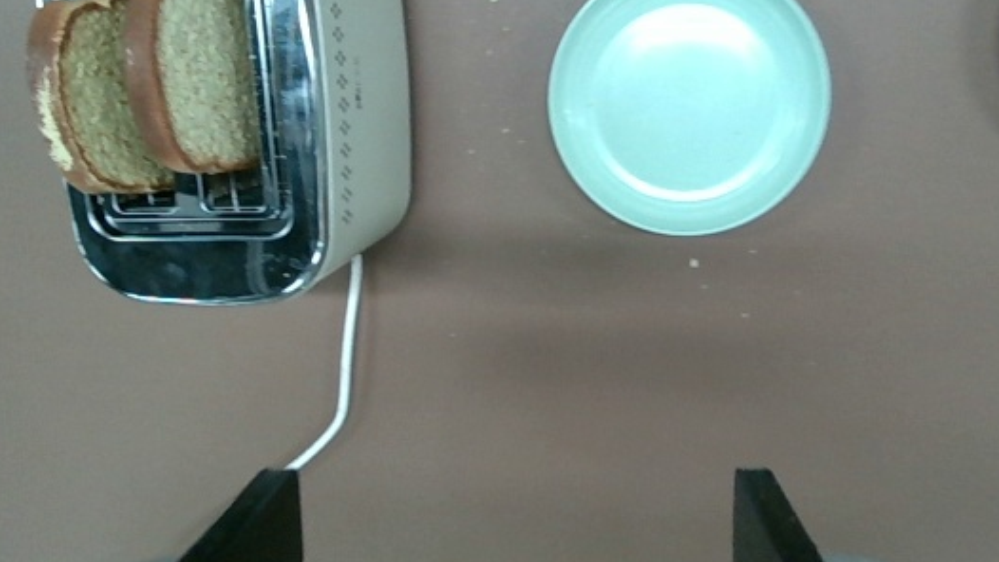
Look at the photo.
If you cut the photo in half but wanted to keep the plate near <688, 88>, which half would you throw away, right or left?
left

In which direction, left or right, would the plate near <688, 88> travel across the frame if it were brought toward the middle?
left

